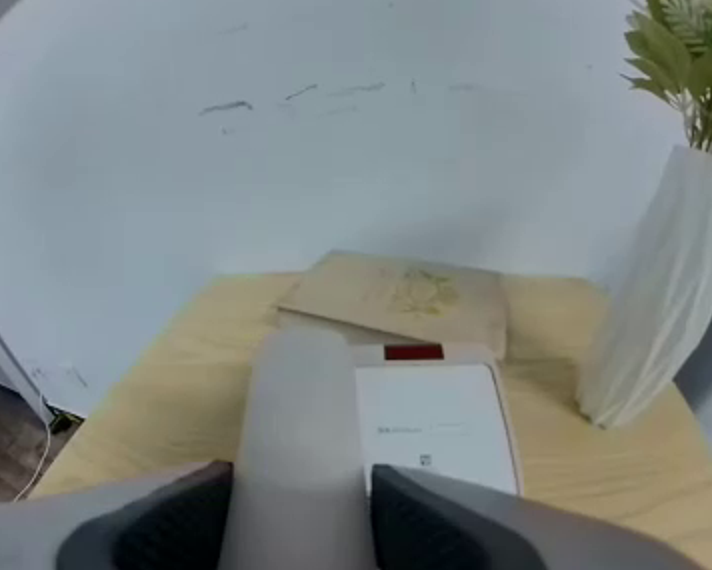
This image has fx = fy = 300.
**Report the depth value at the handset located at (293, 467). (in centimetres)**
8.8

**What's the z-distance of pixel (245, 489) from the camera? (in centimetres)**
8.2

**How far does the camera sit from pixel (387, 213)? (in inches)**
16.4

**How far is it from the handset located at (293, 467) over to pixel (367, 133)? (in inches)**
14.9

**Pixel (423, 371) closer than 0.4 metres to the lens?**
Yes

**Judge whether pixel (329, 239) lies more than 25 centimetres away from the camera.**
Yes

